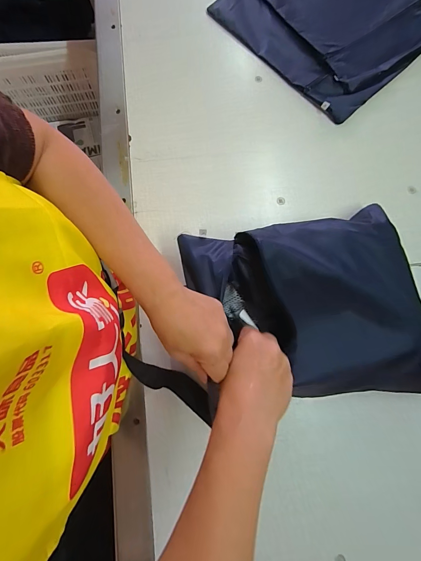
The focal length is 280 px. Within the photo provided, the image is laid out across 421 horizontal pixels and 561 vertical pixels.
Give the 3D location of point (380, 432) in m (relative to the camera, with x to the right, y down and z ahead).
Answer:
(0.226, 0.194, 0.485)

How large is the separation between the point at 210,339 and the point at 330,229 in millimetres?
240

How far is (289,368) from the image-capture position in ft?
1.108

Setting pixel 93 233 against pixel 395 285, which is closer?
pixel 93 233

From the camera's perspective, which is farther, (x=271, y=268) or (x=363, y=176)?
(x=363, y=176)

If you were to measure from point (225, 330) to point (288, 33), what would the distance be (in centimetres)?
58.4

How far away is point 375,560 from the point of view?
469mm

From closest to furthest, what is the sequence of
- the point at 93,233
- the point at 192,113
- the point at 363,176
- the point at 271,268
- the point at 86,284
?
the point at 86,284
the point at 93,233
the point at 271,268
the point at 192,113
the point at 363,176

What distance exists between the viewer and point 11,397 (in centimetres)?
15.7

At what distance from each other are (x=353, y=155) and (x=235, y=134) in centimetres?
20.6

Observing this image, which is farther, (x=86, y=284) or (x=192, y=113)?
(x=192, y=113)

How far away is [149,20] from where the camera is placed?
448mm

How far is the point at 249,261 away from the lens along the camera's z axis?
36.4 centimetres

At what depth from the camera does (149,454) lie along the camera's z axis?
1.421 ft

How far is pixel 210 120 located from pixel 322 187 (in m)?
0.225

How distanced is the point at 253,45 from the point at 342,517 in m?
0.752

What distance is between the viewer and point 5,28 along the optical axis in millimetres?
978

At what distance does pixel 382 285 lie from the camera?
398mm

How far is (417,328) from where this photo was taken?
40.9cm

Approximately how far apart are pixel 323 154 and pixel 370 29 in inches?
11.12

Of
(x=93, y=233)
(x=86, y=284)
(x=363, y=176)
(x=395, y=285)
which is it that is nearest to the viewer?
(x=86, y=284)

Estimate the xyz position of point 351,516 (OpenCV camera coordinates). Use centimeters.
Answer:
(17.6, 29.6, 48.1)

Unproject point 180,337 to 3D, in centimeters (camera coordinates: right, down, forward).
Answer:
(-3.5, 4.9, 29.1)
